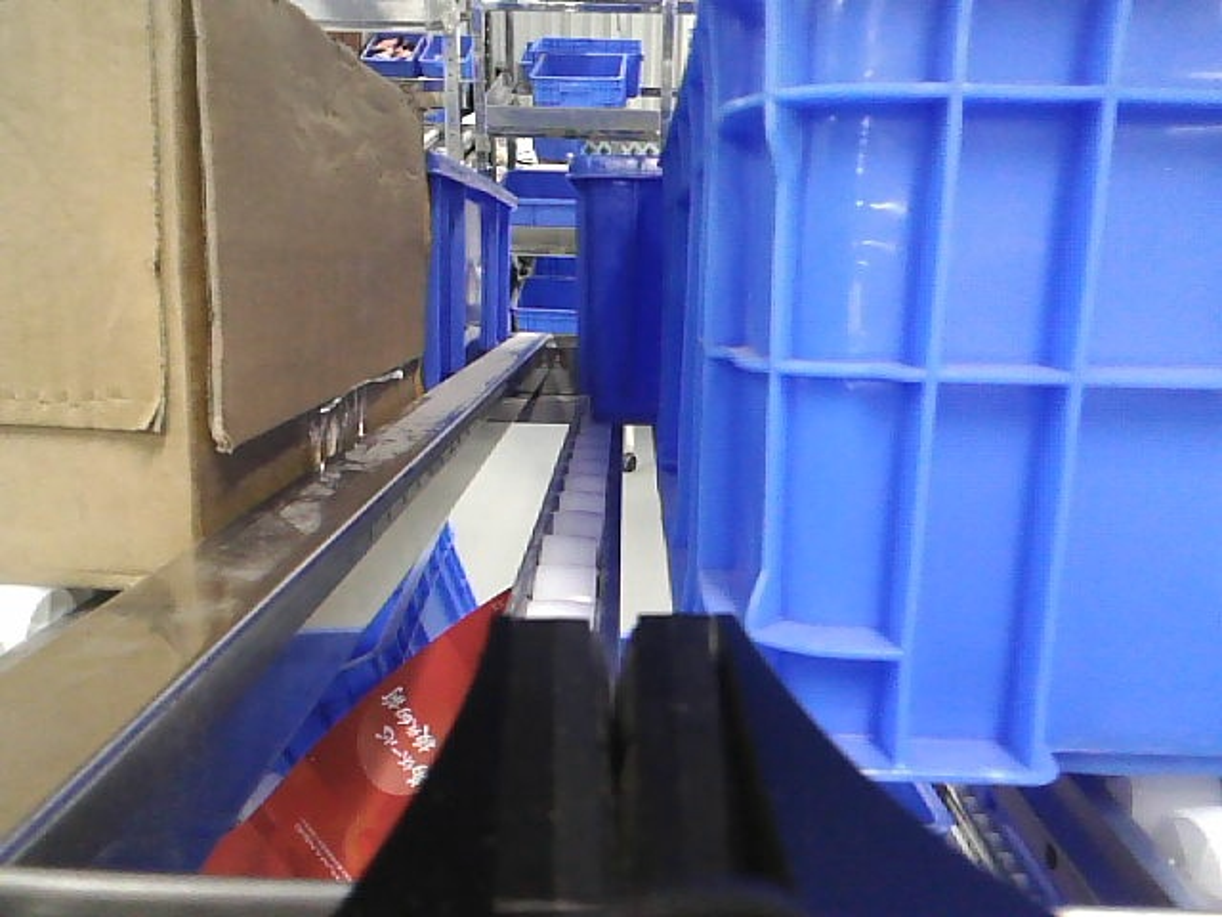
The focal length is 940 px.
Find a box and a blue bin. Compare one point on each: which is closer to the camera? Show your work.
Box: pixel (218, 228), depth ≈ 28.9 cm
Blue bin: pixel (617, 186), depth ≈ 60.9 cm
Comparison: 28.9 < 60.9
Answer: box
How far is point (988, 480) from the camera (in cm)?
19.6
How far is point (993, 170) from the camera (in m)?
0.18
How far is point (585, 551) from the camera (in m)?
0.40
